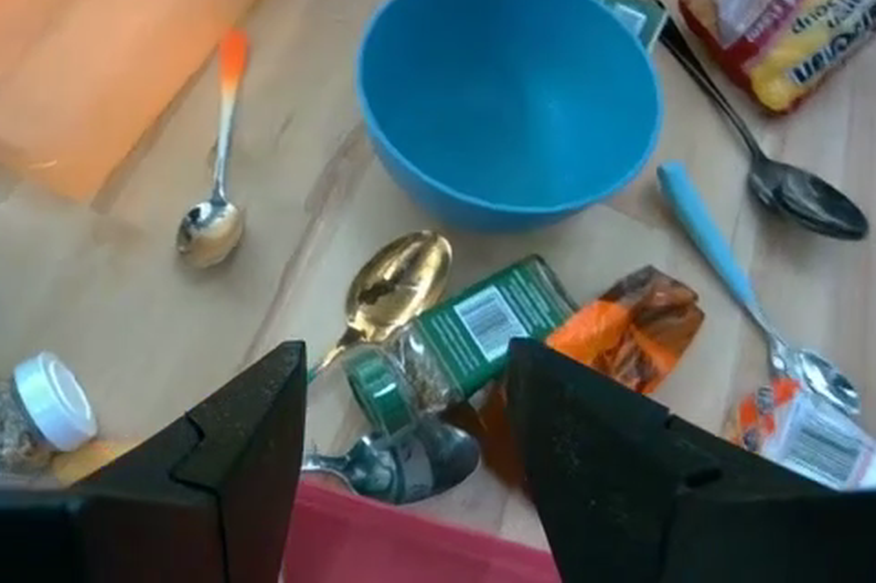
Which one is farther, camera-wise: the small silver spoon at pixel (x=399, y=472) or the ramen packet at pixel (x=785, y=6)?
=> The ramen packet
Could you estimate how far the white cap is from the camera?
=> 24.8 cm
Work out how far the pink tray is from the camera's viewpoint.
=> 26.6 cm
